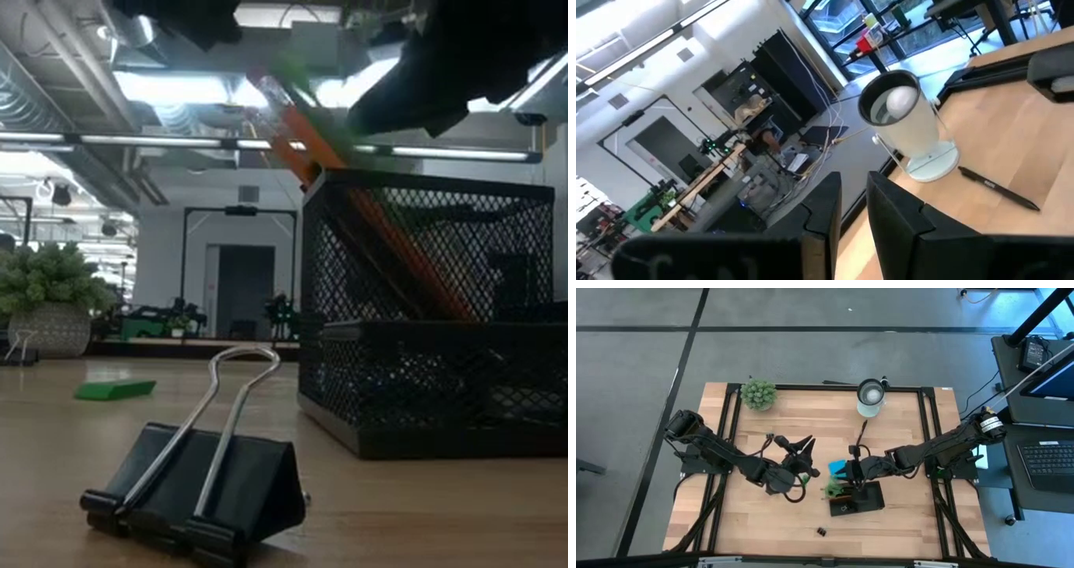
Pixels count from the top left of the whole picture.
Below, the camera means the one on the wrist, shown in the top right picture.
### How far left/right must the TCP travel to sit in line with the white cup at 906,125?
Right by 11.7 cm

### Compute the distance from the fingertips to the black pen at 996,186.
Around 35.1 cm

### Along the approach direction, how far is the white cup at 906,125 past the fingertips?
Around 29.2 cm

